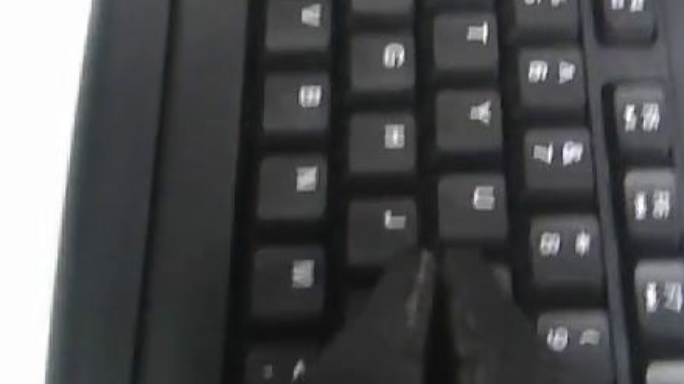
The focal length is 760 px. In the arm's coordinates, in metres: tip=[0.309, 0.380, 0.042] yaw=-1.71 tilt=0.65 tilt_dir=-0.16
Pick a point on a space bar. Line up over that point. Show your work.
Space bar: pixel (188, 283)
Spot straight below the gripper: (428, 347)
Offset right in the picture ≈ -0.049 m
Offset up in the picture ≈ 0.011 m
Picture right, in the arm's axes = (cos(yaw), sin(yaw)) = (cos(-1.71), sin(-1.71)) = (-0.139, -0.990)
Picture up, in the arm's axes = (-sin(yaw), cos(yaw)) = (0.990, -0.139)
Move = offset right × picture right + offset up × picture up = -0.049 × (-0.139, -0.990) + 0.011 × (0.990, -0.139) = (0.018, 0.047) m
New position = tip + move = (0.309, 0.380) + (0.018, 0.047) = (0.327, 0.427) m
Length of the move = √(0.018² + 0.047²) = 0.050 m
Lined up before the move (within 0.02 m)? 0.050 ≥ 0.02, so no
